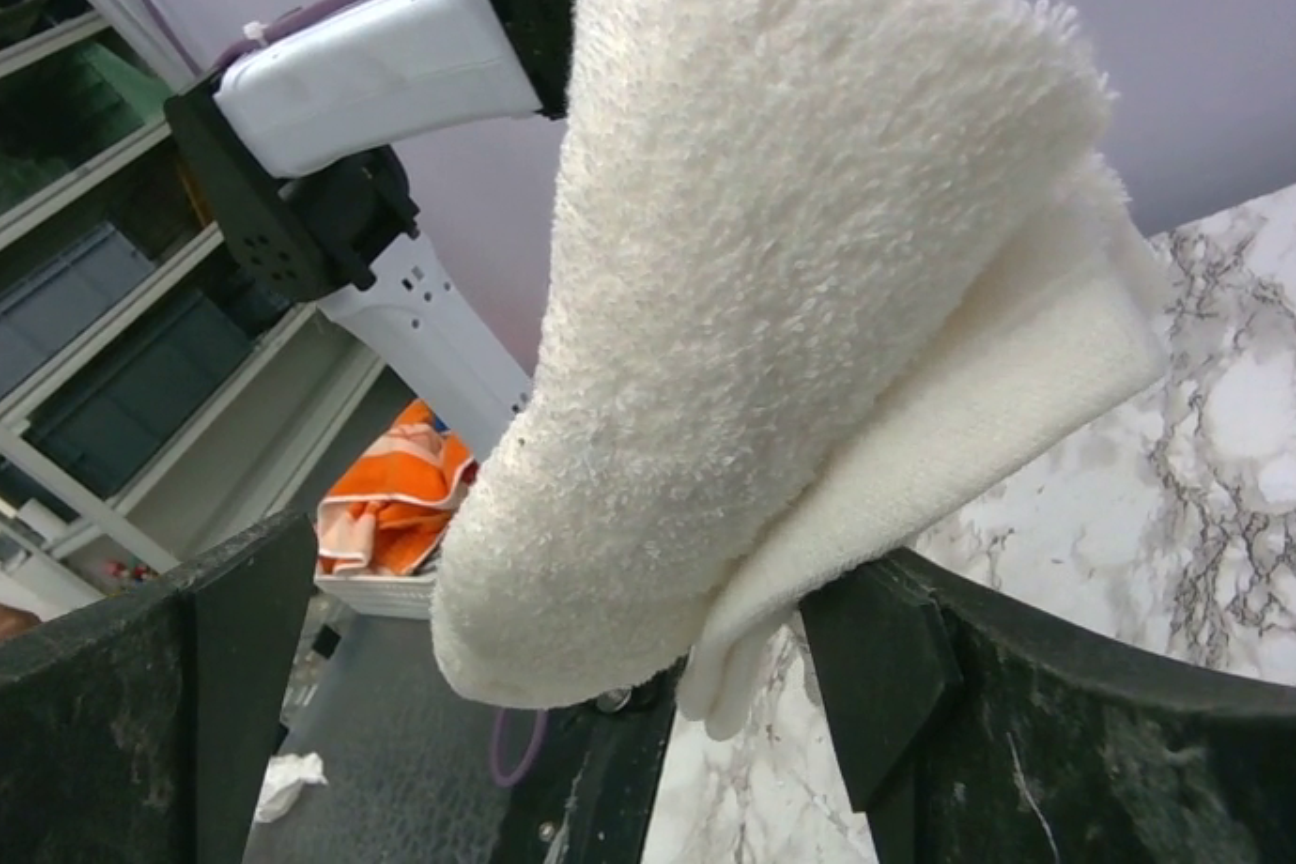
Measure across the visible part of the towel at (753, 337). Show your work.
Real span ~ 6.5 cm
Edges: (551, 289), (1092, 418)
Span in pixels = sqrt((1092 - 551)**2 + (418 - 289)**2) = 556 px
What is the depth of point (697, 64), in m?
0.080
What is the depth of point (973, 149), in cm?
7.8
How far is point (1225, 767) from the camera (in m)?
0.050
